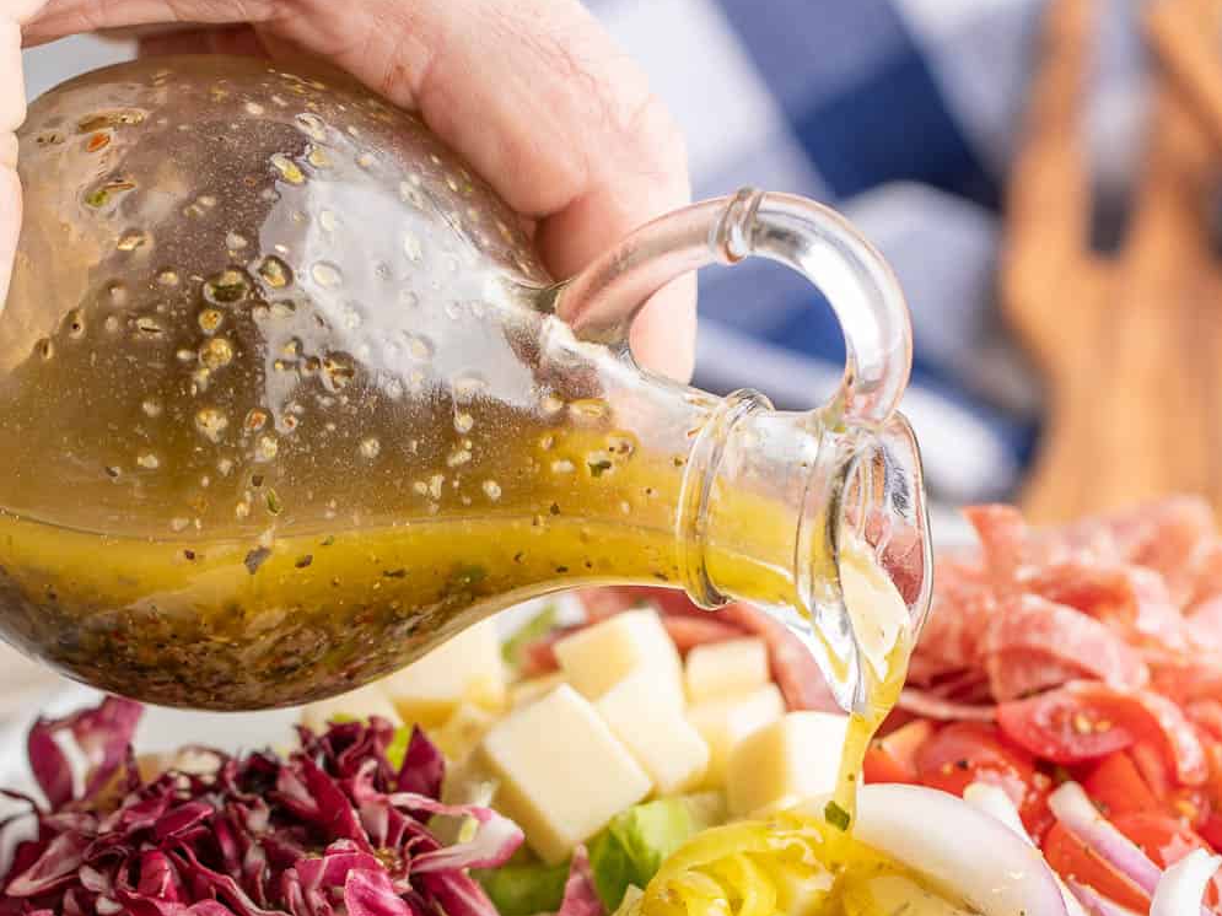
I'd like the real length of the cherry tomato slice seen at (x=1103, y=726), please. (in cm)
The object referred to as the cherry tomato slice seen at (x=1103, y=726) is roughly 3.2 centimetres long.
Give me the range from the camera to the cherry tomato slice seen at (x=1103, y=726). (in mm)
From the viewpoint of this photo, the cherry tomato slice seen at (x=1103, y=726) is 425 millimetres away.
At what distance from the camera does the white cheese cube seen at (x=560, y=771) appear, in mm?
Along the camera's viewing axis, the white cheese cube seen at (x=560, y=771) is 415 millimetres out.
